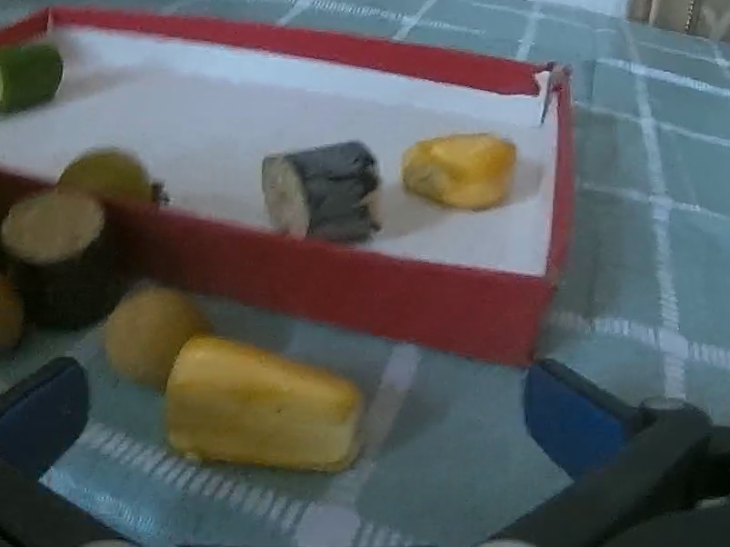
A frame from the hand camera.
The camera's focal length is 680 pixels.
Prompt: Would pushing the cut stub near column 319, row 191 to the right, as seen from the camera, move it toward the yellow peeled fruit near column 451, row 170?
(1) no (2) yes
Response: 2

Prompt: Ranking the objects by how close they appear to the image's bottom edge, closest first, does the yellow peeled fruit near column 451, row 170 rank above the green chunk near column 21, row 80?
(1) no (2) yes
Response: 2

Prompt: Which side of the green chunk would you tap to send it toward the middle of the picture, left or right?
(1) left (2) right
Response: 1

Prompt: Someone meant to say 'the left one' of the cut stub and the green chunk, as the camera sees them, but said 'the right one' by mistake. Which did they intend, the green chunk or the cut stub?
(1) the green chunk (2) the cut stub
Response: 1

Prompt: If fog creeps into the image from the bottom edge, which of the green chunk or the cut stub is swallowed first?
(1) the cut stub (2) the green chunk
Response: 1

